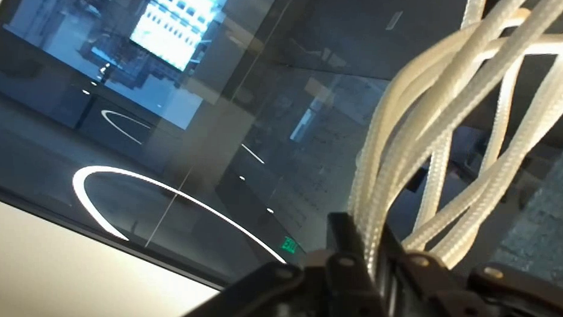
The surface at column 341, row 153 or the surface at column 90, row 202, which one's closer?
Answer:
Between the surface at column 90, row 202 and the surface at column 341, row 153, the one closer to the camera is the surface at column 90, row 202.
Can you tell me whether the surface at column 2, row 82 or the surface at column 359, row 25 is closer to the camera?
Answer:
In the comparison between the surface at column 2, row 82 and the surface at column 359, row 25, the closer to the camera is the surface at column 2, row 82.
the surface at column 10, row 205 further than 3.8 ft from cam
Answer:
yes
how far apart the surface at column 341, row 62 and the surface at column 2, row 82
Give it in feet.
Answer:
Measured point to point, the surface at column 341, row 62 and the surface at column 2, row 82 are 6.6 ft apart.
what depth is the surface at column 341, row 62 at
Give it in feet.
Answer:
The surface at column 341, row 62 sits 10.1 ft from the camera.
